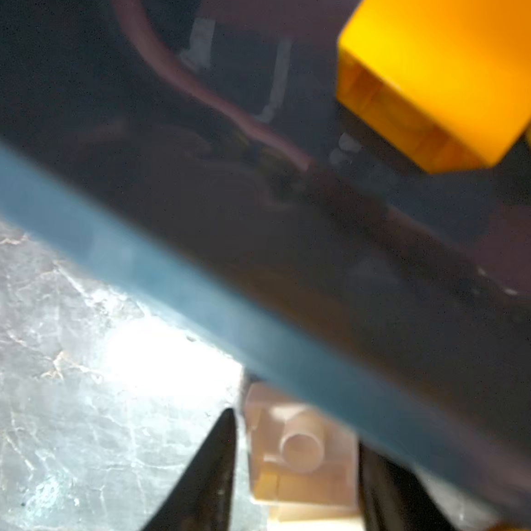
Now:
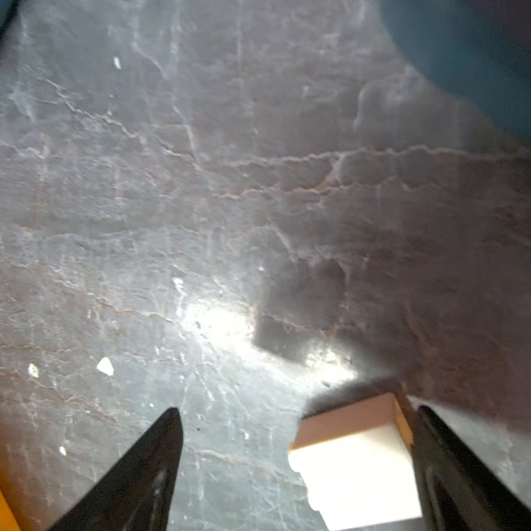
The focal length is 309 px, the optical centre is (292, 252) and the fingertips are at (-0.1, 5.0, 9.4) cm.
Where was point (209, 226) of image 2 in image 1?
out of view
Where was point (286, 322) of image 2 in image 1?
[94, 372]
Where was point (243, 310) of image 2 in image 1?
[48, 364]
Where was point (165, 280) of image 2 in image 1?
out of view
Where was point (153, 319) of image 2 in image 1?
out of view
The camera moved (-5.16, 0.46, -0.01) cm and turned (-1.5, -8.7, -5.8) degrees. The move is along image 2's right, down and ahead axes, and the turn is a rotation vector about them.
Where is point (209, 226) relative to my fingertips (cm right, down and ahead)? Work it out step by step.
In image 1: out of view, so can't triangulate
Depth: about 11.6 cm
Right of the camera = (x - centre x) * depth / focal length = (209 - 292) * 11.6 / 309 = -3.1 cm
Down from the camera = (y - centre y) * depth / focal length = (226 - 252) * 11.6 / 309 = -1.0 cm
From the fingertips = (right, down, depth) - fingertips = (-3.1, -1.0, 11.6) - (-0.1, 5.0, 9.4) = (-3.0, -6.0, 2.2) cm
Between the fingers? no
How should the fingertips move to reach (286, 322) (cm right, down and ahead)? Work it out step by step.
In image 1: (94, 372)
Lens distortion: small
Corrected for the turn = (94, 372) rotated by (1.5, 8.7, 5.8) degrees = (147, 337)
Parallax in x = 147 - 286 = -139 px
Pixels from centre = 147 - 292 = -145 px
Depth = (focal length * move right - pixels from centre * move ahead) / parallax = (309 * (-5.16) - (-145) * (-0.01)) / (-139) = (-1594.44 - 1.45) / (-139) = -1595.89 / (-139) = 11.5 cm
Right of the camera: about -0.2 cm
Down from the camera: about 2.4 cm
From the fingertips = (right, down, depth) - fingertips = (-0.2, 2.4, 11.5) - (-0.1, 5.0, 9.4) = (-0.1, -2.6, 2.1) cm
Between the fingers? no
